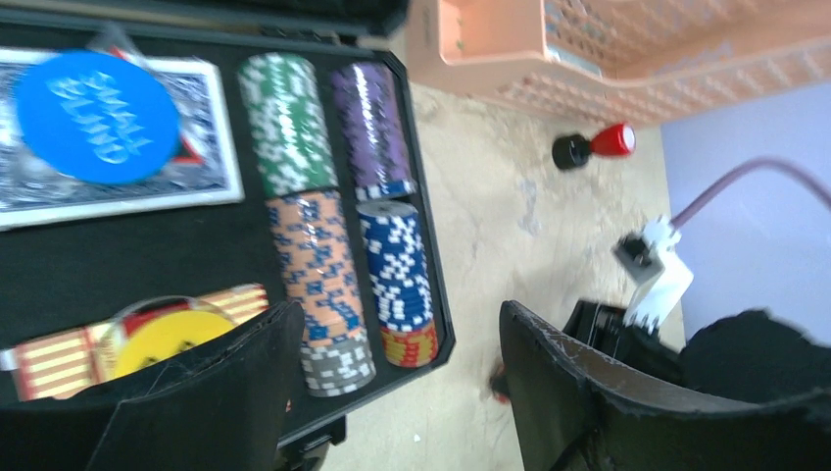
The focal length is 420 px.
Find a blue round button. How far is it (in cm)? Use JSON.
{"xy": [96, 108], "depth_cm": 15.4}
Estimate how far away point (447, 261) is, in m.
0.357
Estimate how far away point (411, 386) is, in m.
0.328
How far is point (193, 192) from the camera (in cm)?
18.7
